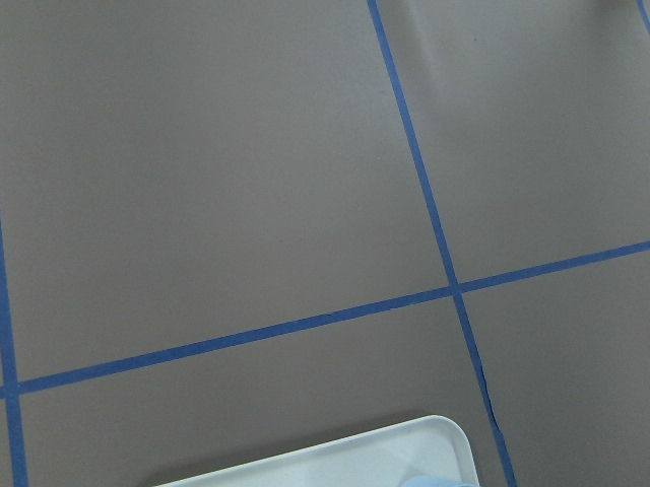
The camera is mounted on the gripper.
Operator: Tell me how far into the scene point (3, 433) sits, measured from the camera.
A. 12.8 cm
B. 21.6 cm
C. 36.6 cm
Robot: C.
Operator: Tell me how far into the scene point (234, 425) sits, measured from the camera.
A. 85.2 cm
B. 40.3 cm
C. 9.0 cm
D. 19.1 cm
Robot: B.
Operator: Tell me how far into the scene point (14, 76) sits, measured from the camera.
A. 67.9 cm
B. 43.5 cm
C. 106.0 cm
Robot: B.
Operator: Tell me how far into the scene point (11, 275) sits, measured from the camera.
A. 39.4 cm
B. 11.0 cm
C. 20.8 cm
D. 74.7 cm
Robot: A.
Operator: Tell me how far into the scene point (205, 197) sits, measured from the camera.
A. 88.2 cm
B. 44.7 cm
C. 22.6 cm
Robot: B.
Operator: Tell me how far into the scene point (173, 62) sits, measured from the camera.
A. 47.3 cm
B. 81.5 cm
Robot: A.
